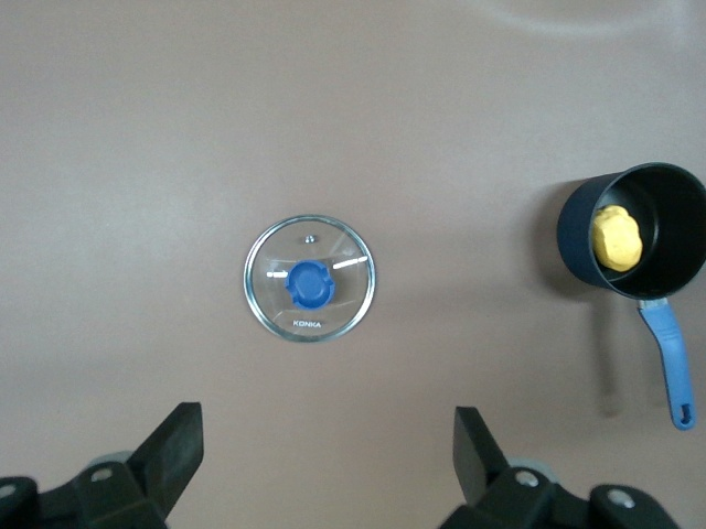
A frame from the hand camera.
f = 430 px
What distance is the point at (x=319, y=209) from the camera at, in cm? 56.6 cm
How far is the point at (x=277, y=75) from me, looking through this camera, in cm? 54.6 cm
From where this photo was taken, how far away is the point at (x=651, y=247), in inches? 23.4 in
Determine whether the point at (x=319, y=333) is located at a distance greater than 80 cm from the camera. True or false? false
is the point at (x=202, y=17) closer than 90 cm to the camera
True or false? true
